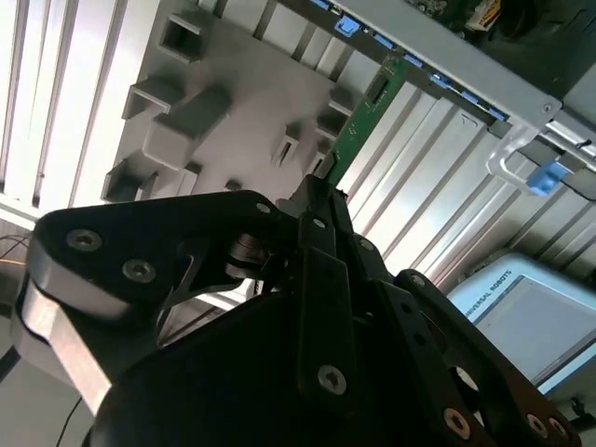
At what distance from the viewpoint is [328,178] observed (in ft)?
0.545

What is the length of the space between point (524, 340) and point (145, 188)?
1.641 ft

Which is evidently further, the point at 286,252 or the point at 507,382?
the point at 286,252

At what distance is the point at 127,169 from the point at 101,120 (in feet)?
0.178

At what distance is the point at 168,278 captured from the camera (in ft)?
0.248

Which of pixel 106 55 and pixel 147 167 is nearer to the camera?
pixel 106 55

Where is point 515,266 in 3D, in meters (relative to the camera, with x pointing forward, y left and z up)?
(0.406, -0.242, -0.051)

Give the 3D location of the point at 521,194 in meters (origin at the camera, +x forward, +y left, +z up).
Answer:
(0.401, -0.246, 0.029)

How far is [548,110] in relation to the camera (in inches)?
7.62

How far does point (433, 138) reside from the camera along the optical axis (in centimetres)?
37.5

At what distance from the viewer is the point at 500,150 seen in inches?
9.40

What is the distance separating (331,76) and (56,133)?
29.5 cm

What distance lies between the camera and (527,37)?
0.820 ft

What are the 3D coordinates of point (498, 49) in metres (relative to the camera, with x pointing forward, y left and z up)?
(0.276, -0.153, 0.129)

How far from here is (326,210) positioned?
0.450 feet

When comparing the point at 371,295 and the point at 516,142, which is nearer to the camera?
the point at 371,295

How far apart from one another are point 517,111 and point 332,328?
179 mm

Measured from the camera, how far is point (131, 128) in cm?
37.4

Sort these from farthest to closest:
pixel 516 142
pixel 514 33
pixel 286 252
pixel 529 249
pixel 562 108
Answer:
pixel 529 249 → pixel 514 33 → pixel 516 142 → pixel 562 108 → pixel 286 252

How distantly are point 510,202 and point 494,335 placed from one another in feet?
0.588

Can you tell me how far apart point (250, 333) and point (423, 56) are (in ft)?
0.550

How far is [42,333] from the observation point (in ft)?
0.254

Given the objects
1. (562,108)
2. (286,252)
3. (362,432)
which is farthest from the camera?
(562,108)
